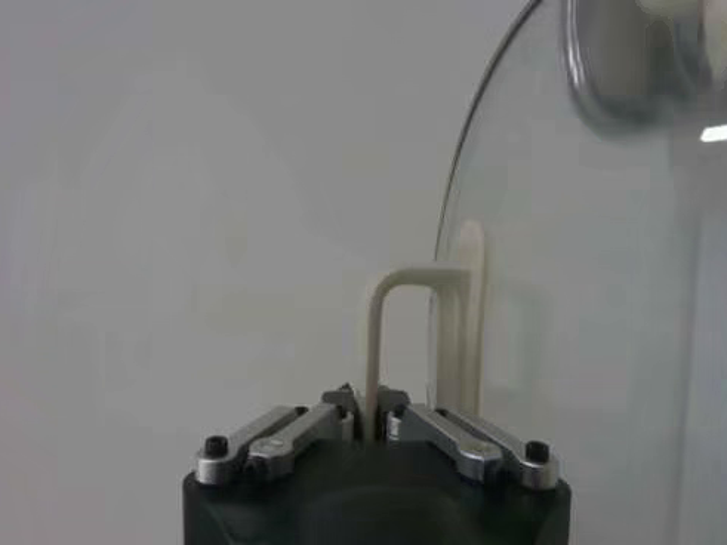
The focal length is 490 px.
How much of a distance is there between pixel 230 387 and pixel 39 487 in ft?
0.952

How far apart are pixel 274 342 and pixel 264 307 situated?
4.3cm

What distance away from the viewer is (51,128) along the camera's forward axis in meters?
0.555

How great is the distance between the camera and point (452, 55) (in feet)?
1.730

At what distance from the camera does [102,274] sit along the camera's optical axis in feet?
1.873

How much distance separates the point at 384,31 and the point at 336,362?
14.56 inches

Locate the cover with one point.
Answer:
(640, 298)

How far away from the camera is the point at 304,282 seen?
1.830 feet

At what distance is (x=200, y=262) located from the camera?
564 mm

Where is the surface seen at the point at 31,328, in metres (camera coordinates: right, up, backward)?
(-0.409, -0.068, -0.580)

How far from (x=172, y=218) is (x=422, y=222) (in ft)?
0.946

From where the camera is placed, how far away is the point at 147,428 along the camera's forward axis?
0.586 metres

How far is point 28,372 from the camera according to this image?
1.920 ft

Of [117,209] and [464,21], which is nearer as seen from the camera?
[464,21]

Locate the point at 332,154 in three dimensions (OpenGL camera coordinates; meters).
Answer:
(-0.035, 0.131, -0.545)

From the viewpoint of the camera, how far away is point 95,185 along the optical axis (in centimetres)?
56.1

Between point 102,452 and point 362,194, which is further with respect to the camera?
point 102,452
